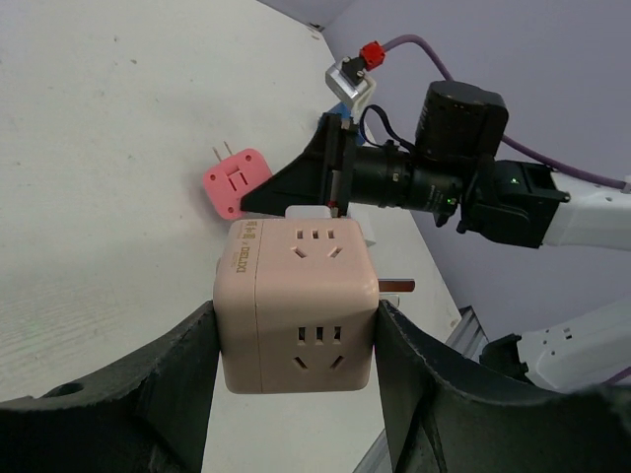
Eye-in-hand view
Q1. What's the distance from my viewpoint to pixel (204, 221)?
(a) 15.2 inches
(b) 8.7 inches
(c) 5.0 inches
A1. (a) 15.2 inches

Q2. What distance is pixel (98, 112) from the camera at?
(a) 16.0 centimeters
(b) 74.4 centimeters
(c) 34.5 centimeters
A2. (c) 34.5 centimeters

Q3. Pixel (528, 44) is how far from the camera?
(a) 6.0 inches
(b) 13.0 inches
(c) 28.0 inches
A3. (c) 28.0 inches

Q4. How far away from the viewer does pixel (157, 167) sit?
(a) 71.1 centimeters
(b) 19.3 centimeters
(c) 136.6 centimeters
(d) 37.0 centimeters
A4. (d) 37.0 centimeters

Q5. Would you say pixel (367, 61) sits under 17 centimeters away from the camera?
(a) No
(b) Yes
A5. (a) No

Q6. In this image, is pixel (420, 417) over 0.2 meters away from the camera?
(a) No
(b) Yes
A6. (a) No

